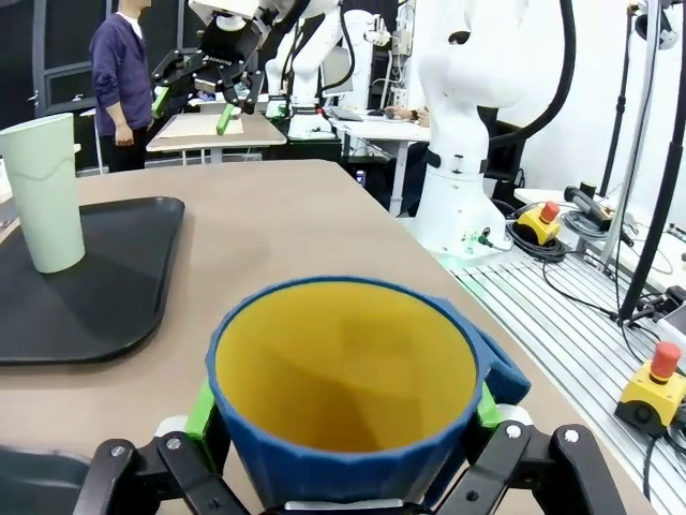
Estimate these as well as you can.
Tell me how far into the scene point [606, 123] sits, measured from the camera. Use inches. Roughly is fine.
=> 81 inches
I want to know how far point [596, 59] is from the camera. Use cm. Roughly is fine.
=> 200 centimetres
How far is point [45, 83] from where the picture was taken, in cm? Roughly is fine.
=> 319 centimetres
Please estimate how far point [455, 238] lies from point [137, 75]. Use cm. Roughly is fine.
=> 158 centimetres
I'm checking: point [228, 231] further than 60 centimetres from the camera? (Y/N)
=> N
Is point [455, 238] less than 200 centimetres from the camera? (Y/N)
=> Y
